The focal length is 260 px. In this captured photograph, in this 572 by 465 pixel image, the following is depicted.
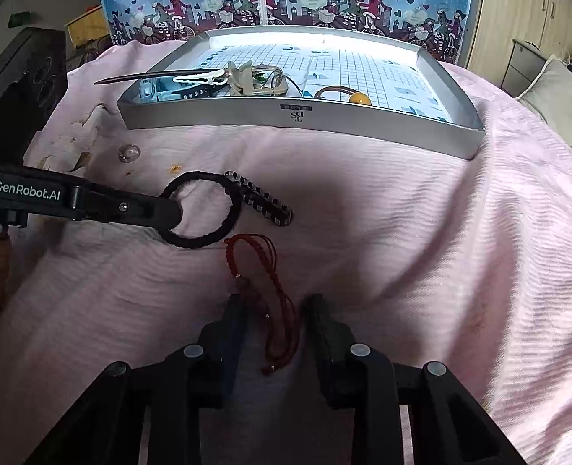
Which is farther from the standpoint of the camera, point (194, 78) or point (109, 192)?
point (194, 78)

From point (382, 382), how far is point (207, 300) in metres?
0.09

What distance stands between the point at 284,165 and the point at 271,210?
4.2cm

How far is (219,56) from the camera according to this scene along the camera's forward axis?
0.990ft

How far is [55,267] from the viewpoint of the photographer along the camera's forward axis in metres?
0.11

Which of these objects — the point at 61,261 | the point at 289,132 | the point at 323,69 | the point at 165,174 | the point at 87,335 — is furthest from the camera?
the point at 323,69

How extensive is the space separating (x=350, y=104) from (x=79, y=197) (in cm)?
18.1

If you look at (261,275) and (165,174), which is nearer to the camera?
(261,275)

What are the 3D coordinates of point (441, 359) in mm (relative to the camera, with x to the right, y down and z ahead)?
(73, 59, 93)

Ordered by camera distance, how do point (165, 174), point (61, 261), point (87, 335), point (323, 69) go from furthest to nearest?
point (323, 69)
point (165, 174)
point (61, 261)
point (87, 335)

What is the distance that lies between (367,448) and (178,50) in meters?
0.42

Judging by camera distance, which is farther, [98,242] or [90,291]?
[98,242]

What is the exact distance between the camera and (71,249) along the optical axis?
12.6cm

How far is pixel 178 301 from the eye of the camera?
0.11m

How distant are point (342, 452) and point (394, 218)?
130 millimetres

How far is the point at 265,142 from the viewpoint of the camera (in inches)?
7.44

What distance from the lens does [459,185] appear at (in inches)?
6.48

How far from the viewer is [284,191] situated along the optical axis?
0.16m

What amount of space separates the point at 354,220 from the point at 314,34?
13.36 inches

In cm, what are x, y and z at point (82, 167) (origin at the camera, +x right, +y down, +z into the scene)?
(-19.3, -6.4, 18.3)

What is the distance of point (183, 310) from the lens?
0.11m

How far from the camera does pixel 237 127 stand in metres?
0.20

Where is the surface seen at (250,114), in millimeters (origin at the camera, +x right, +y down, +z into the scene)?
(-28, -96, 193)
